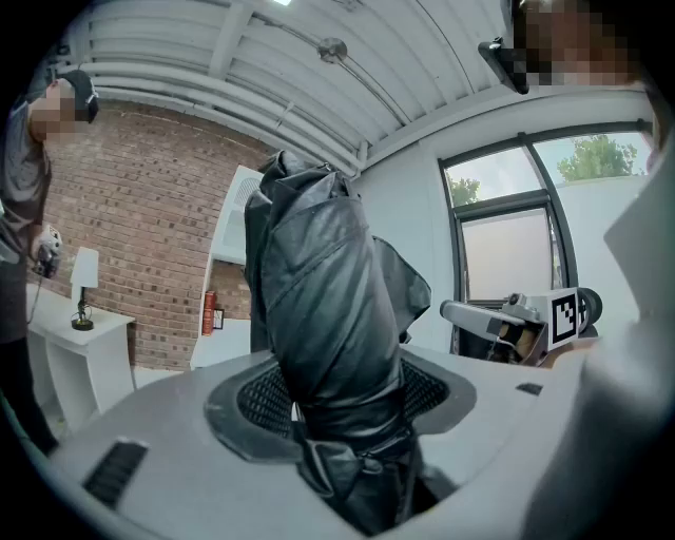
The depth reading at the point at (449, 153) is 1321 millimeters.
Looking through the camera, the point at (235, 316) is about 1145 millimeters away.
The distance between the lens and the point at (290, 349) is 76 millimeters.
